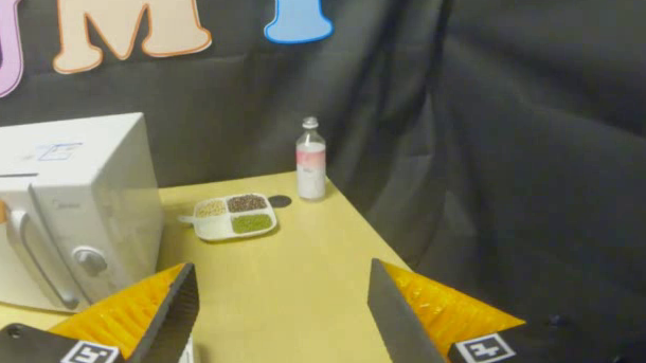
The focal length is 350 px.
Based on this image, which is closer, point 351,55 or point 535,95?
point 535,95

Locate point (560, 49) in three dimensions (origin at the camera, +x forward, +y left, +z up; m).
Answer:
(0.514, -0.498, 0.268)

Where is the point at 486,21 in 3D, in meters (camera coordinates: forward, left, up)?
(0.652, -0.404, 0.400)

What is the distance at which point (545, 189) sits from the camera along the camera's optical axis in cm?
63.2

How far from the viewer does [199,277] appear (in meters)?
0.50

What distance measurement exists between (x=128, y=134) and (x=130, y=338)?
0.44 meters

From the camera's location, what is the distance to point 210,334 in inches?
15.57

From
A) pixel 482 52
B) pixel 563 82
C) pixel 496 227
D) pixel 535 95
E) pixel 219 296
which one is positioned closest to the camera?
pixel 219 296

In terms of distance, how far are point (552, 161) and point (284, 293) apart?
23.60 inches

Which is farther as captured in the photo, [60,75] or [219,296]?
[60,75]

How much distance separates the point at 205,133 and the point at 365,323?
1.866 ft

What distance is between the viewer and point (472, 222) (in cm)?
86.0

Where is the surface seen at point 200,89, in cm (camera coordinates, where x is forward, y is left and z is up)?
(68.3, 26.6, 22.5)

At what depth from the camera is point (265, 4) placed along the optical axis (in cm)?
62.8

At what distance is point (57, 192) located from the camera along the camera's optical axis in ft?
0.91

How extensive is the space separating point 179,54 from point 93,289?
0.55 m

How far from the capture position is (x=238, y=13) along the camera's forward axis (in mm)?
621

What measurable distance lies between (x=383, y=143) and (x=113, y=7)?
2.543 feet

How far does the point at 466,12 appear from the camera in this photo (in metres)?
0.69

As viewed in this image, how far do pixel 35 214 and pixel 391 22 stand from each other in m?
0.82

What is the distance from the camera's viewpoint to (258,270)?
526mm

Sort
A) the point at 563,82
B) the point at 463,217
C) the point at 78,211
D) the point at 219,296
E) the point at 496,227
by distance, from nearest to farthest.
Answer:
1. the point at 78,211
2. the point at 219,296
3. the point at 563,82
4. the point at 496,227
5. the point at 463,217

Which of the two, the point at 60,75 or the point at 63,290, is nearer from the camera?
the point at 63,290
